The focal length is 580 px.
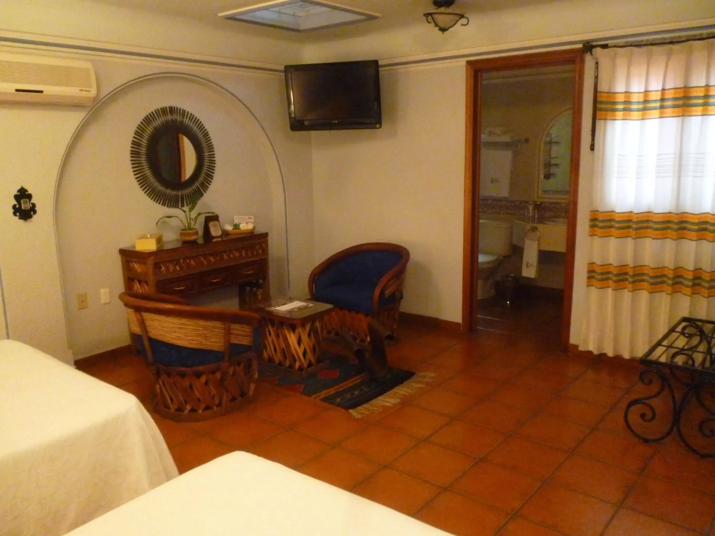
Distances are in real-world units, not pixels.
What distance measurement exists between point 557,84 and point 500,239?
159 cm

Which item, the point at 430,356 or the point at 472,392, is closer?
the point at 472,392

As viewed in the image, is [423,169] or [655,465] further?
[423,169]

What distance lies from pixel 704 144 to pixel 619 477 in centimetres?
218

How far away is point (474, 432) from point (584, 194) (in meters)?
2.00

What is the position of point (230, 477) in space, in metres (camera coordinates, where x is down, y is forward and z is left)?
(0.61, 1.70, 0.37)

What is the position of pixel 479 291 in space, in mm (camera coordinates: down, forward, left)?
(239, 5961, -1258)

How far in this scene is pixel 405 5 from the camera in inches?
162

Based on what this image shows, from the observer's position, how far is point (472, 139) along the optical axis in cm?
471

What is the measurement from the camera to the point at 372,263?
5.04 m

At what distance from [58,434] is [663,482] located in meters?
2.62

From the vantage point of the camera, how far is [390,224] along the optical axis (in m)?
5.35

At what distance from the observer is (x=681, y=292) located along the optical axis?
12.6ft

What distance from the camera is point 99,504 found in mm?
2084

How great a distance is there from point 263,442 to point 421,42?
345 cm

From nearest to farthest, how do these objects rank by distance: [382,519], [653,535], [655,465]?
1. [382,519]
2. [653,535]
3. [655,465]

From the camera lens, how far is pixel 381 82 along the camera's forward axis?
17.0 feet

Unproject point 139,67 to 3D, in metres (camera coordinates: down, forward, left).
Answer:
(-1.48, 4.26, 1.60)

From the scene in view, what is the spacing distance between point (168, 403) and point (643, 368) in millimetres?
3178

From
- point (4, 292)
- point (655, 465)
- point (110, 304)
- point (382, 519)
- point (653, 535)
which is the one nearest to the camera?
point (382, 519)

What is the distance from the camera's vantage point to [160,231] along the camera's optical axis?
4645mm

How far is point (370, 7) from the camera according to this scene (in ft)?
13.5

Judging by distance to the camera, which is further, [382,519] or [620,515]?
[620,515]
